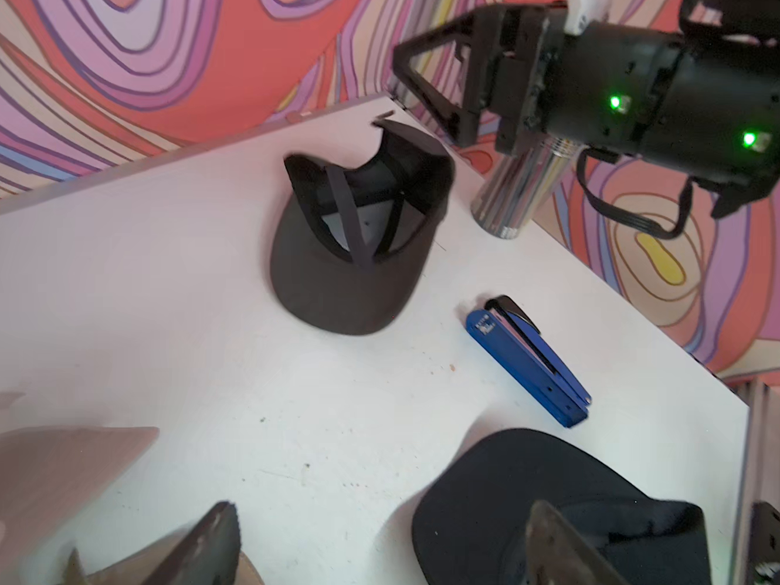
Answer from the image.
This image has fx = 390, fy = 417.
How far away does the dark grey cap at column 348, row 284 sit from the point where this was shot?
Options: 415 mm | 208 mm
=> 415 mm
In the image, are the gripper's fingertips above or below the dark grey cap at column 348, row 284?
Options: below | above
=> below
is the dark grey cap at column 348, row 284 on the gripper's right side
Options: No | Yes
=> No
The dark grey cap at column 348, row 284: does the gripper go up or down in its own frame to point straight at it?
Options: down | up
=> down
